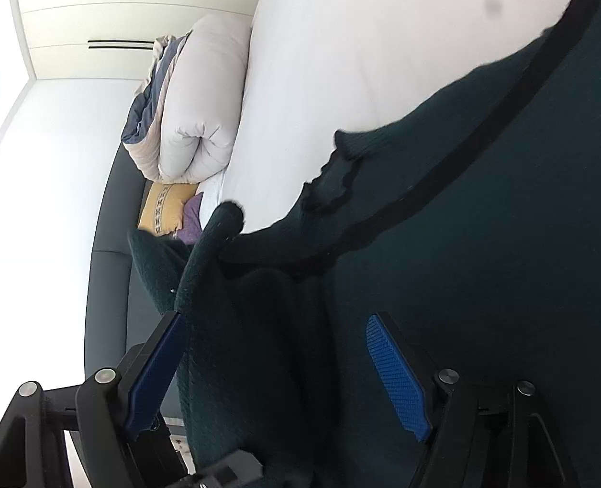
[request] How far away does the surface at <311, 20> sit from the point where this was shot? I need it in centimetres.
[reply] 29.3
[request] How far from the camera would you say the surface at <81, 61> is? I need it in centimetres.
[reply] 190.5
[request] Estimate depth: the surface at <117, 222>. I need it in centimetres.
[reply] 175.7
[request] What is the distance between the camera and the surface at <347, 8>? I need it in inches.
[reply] 8.1
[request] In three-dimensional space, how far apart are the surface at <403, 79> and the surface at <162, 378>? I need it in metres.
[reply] 0.185
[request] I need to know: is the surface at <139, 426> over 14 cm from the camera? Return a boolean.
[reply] false
